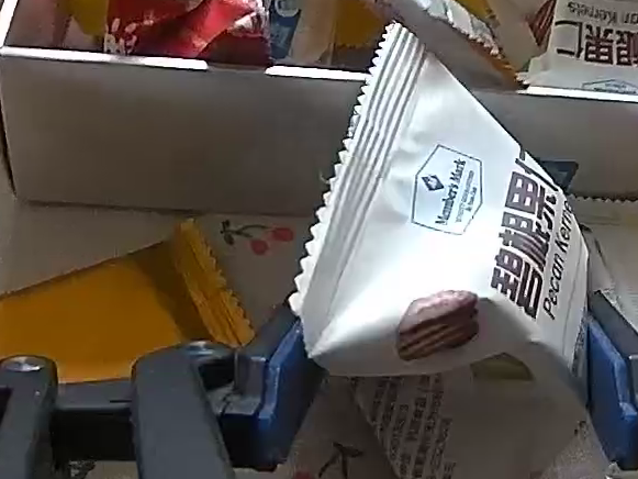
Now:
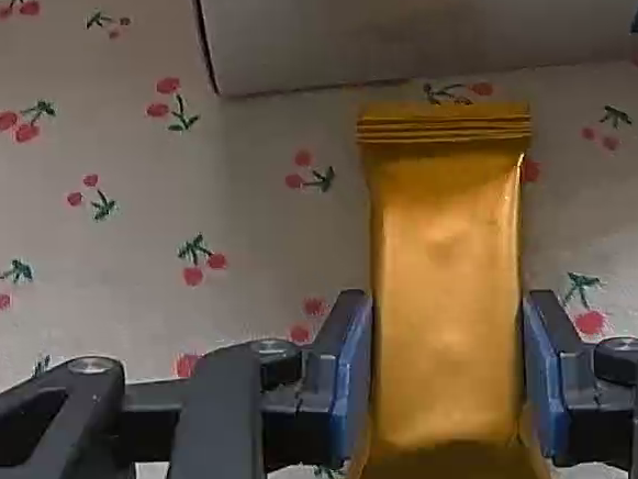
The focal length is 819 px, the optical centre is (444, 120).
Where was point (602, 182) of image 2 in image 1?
hidden
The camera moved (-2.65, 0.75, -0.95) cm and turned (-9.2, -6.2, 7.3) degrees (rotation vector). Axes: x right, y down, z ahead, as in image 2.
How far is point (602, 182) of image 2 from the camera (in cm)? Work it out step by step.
Same point in image 1: hidden, so can't triangulate
Depth by eye ≈ 19.5 cm
